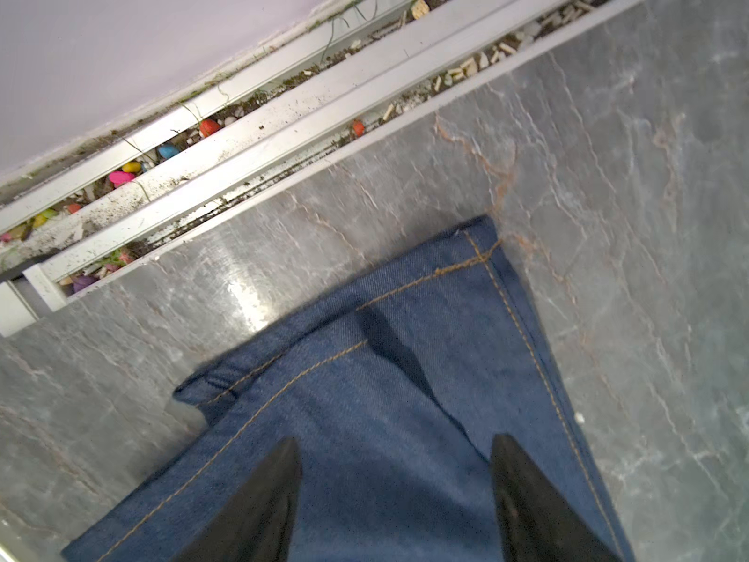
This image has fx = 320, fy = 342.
Prompt: In which direction and by how much should the end effector translate sideways to align with the orange stitching located at (463, 231)? Answer in a sentence.
Response: Measured left/right from the fingertips, the orange stitching located at (463, 231) sits 3.5 centimetres right.

Prompt: Sideways adjustment for the trousers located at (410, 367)? Answer in a sentence.
Response: Compared with the fingertips, the trousers sit off to the side by 1.3 centimetres right.

Prompt: How much distance separates the camera from the trousers? Answer in a sentence.
Response: From where the picture was taken, the trousers are about 15.7 centimetres away.

Prompt: how far is the orange stitching located at (463, 231) in front of gripper along the direction its pointing
Answer in a sentence.
Response: The fingertips would draw even with the orange stitching located at (463, 231) after a forward move of 7.0 centimetres.

